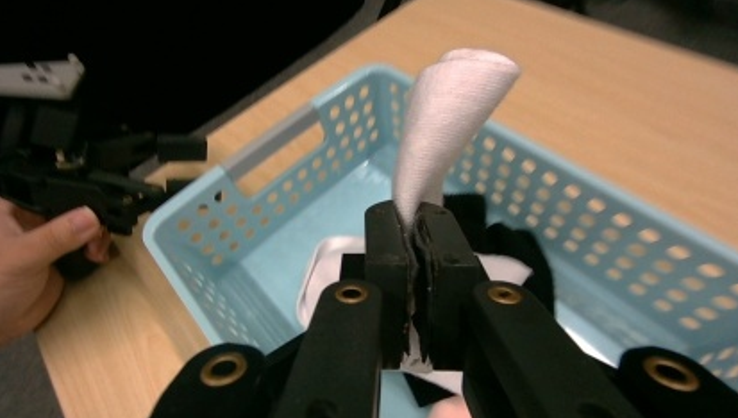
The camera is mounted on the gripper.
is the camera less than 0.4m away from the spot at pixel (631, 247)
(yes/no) Yes.
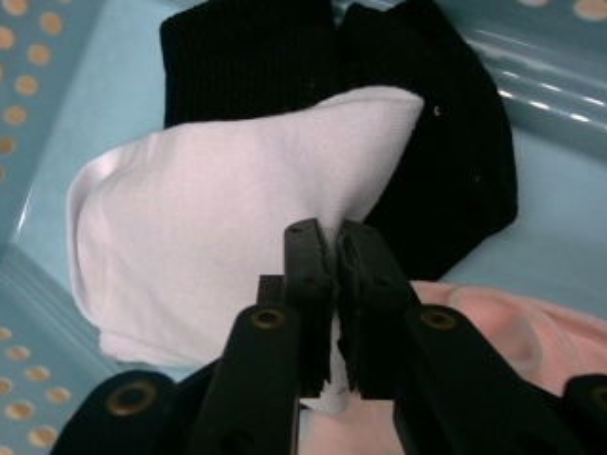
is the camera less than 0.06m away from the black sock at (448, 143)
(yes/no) No.
